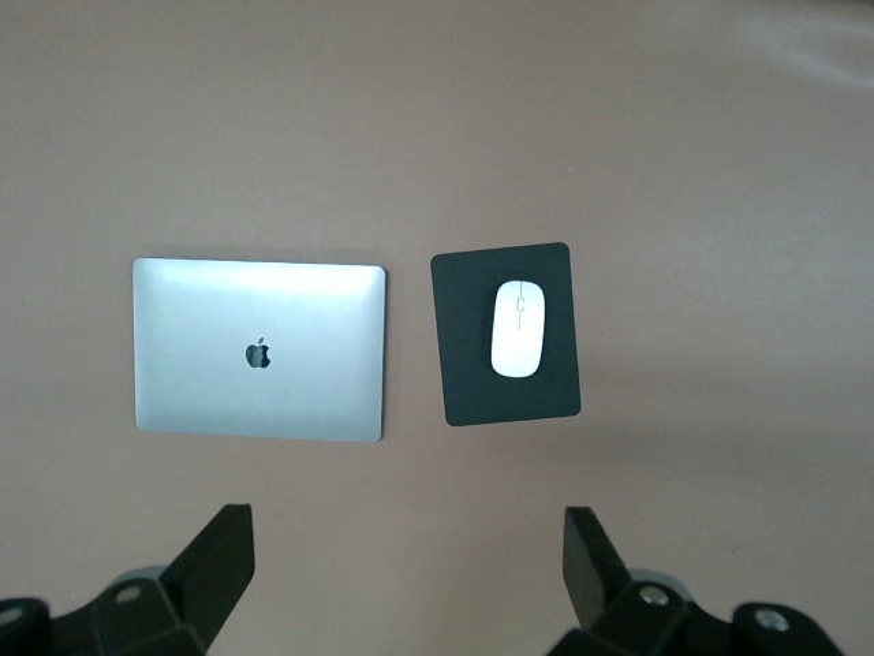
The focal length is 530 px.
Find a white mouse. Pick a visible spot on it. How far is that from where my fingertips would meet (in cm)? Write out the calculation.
Where the fingertips would meet: pixel (408, 534), depth ≈ 16.4 cm
White mouse: pixel (520, 306), depth ≈ 60.4 cm
Ahead = object depth − fingertip depth = 60.4 − 16.4 = 44.0 cm
Right of the fingertips ≈ 10.1 cm
Down from the fingertips ≈ -9.3 cm
Straight-line distance = √(ahead² + right² + down²) = √(44.0² + 10.1² + (-9.3)²) = 46.1 cm
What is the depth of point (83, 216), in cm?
63.3
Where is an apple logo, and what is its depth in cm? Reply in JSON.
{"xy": [256, 354], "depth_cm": 63.5}
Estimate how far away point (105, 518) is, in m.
0.663
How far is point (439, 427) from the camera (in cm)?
64.6
